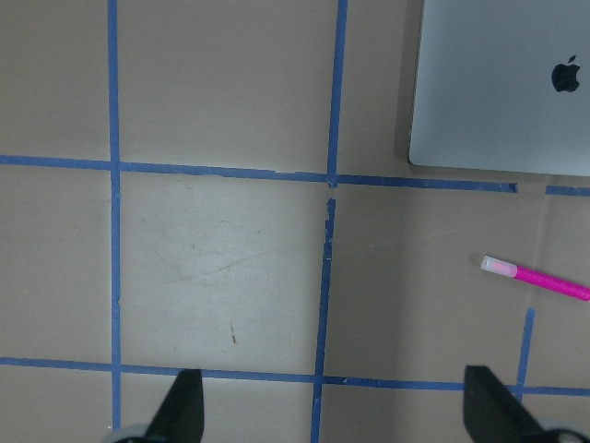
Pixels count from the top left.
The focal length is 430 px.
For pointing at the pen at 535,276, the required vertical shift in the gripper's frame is down.
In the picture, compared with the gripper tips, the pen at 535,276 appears higher.
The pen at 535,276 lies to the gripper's right.
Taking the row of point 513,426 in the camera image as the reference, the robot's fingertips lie above it.
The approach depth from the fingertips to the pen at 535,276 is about 12.5 inches.
